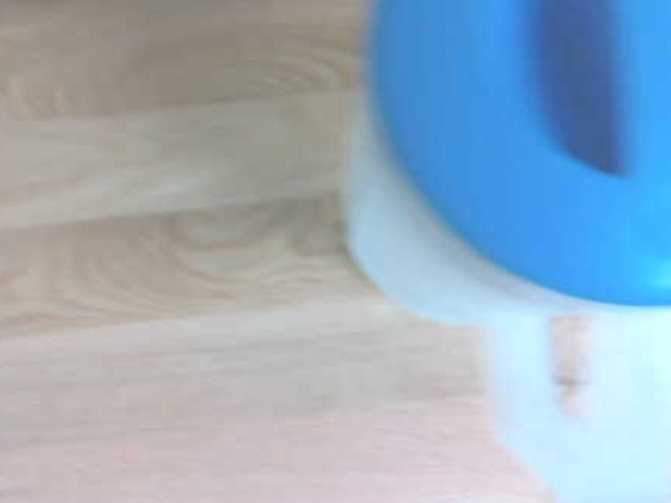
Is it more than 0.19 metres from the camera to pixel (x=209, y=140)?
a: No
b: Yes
b
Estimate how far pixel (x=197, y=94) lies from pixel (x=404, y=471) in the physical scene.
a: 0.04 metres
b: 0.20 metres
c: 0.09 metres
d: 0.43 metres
b
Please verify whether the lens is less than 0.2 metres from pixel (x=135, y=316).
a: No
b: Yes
a
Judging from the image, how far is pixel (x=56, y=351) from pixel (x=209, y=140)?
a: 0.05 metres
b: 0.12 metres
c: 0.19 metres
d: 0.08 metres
b
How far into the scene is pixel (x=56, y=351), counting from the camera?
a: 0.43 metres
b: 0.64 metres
a
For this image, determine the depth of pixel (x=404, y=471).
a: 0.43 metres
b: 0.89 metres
a
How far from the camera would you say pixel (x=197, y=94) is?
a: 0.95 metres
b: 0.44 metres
b
